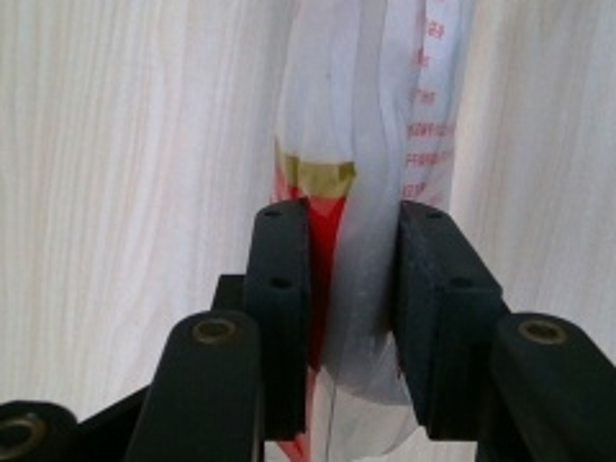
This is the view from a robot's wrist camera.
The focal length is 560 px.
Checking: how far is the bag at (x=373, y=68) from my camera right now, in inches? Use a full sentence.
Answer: The bag at (x=373, y=68) lies at roughly 3.8 inches from the camera.
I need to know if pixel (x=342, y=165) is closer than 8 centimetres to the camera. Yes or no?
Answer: no
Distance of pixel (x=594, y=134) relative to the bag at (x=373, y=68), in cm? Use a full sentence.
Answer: Measured point to point, the bag at (x=373, y=68) and pixel (x=594, y=134) are 21.1 centimetres apart.
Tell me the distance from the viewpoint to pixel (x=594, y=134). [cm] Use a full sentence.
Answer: Pixel (x=594, y=134) sits 26.6 centimetres from the camera.
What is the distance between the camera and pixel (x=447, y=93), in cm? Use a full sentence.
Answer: Pixel (x=447, y=93) has a depth from the camera of 12.6 centimetres.
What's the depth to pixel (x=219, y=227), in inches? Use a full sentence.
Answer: Pixel (x=219, y=227) sits 11.9 inches from the camera.
